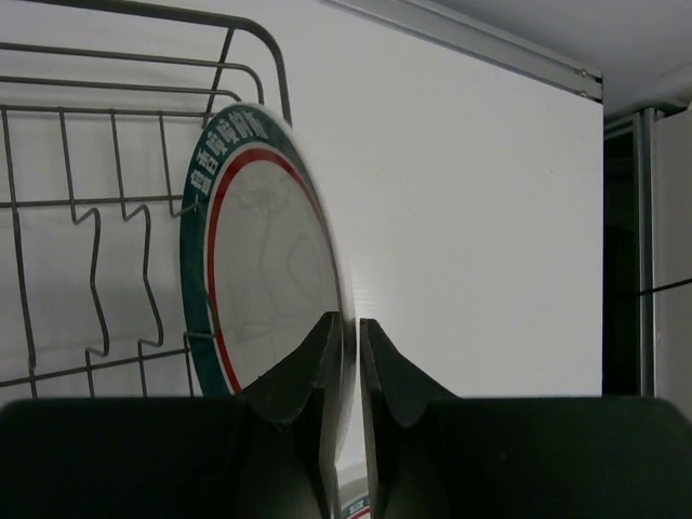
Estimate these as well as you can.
pixel (366,344) z-depth: 0.12 metres
Euclidean distance pixel (220,154) to pixel (366,344): 0.15 metres
camera-to-pixel (402,182) distance: 0.41 metres
camera range to pixel (54,137): 0.29 metres
